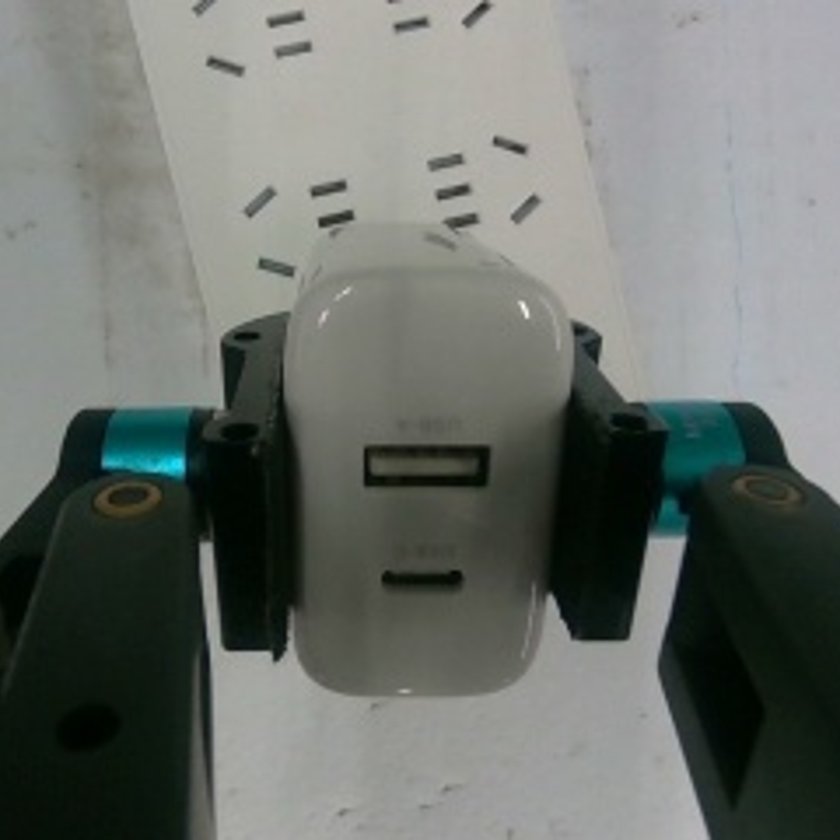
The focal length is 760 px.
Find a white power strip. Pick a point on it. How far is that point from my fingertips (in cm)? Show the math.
Where the fingertips would meet: pixel (402, 463), depth ≈ 11.2 cm
White power strip: pixel (383, 113), depth ≈ 15.7 cm
Forward = object depth - fingertip depth = 15.7 - 11.2 = 4.5 cm
Right of the fingertips ≈ 0.0 cm
Down from the fingertips ≈ -7.0 cm
Straight-line distance = sqrt(forward^2 + right^2 + down^2) = sqrt(4.5^2 + 0.0^2 + (-7.0)^2) = 8.3 cm
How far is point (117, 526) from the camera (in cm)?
7.1
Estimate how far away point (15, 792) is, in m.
0.04
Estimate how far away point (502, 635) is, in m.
0.10
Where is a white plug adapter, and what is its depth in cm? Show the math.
Pixel: (428, 330)
Opposite edges: (295, 460), (558, 460)
Size in pixels = 558 - 295 = 263 px
Real size ≈ 3.2 cm
Depth = focal length * real size / size in pixels = 760 * 3.2 / 263 = 9.2 cm
